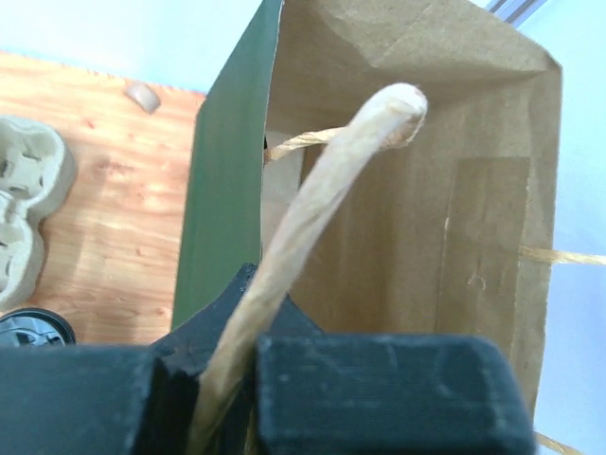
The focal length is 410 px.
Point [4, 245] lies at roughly 17 inches from the camera.
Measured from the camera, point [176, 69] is 23 inches away.
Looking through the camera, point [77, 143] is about 21 inches away.
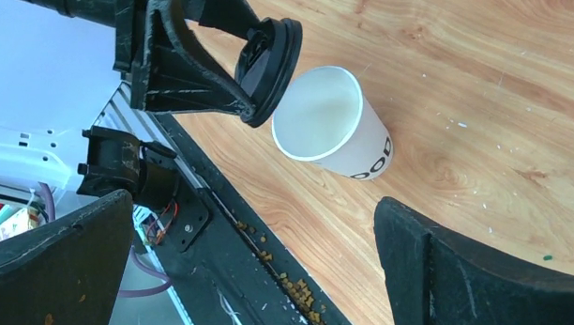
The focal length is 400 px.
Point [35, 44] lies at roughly 26 inches from the camera.
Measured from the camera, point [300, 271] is 18 inches away.
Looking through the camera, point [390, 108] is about 17 inches away.
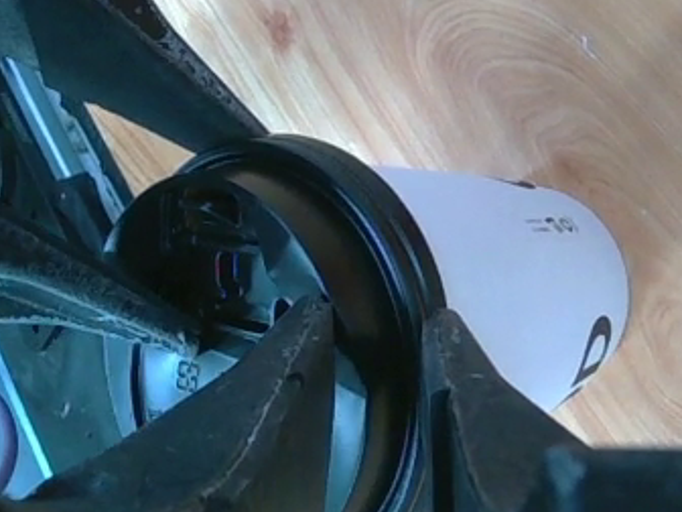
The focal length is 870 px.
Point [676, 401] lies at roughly 9 inches from the camera.
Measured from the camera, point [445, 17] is 11 inches away.
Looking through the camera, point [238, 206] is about 6 inches away.
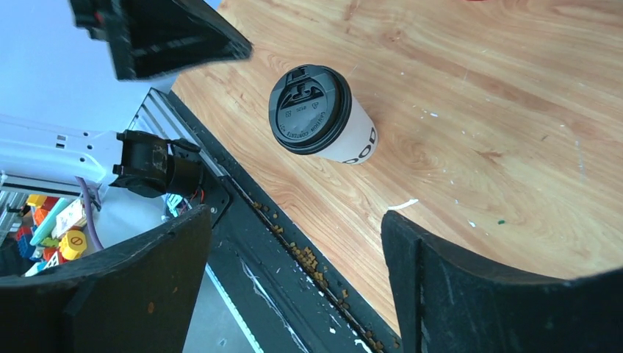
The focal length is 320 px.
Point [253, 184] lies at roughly 20 inches from the camera.
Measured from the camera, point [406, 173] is 14 inches away.
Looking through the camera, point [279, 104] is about 13 inches away.
